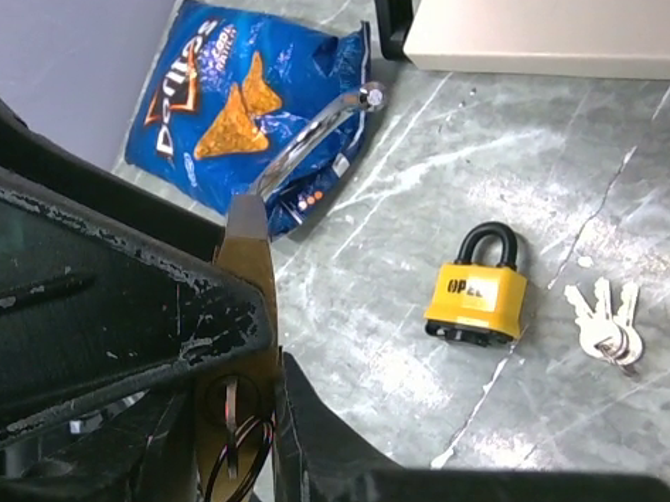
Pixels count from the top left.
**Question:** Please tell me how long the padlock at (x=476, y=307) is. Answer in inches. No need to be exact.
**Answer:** Around 3 in, longest side.

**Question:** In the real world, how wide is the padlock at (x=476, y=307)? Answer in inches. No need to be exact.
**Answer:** Best guess: 2 in.

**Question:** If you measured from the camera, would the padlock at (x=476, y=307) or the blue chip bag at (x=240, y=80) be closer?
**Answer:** Should be the padlock.

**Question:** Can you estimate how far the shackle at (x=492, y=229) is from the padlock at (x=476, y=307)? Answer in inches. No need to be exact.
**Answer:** approx 2 in

